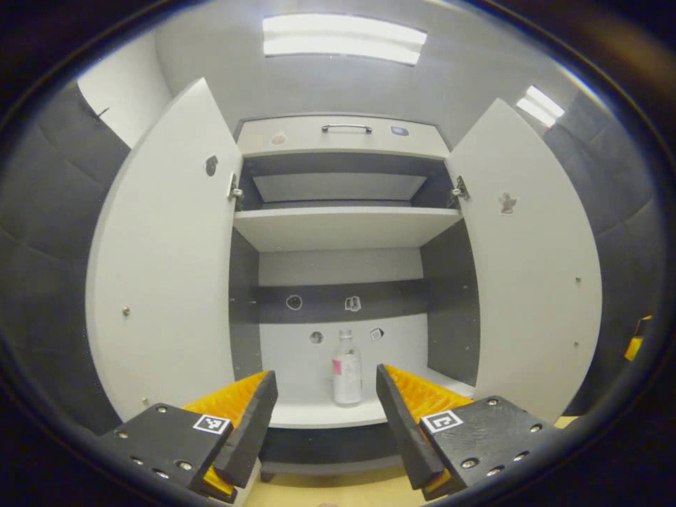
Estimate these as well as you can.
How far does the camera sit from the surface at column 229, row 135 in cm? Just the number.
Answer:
35.9
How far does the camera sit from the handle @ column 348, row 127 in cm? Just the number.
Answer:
48.1
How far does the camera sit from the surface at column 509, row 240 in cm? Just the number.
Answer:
31.1
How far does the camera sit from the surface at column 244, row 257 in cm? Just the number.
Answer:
51.0
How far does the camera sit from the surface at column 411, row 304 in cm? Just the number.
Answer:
65.6
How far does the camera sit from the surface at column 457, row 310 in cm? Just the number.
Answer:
48.6
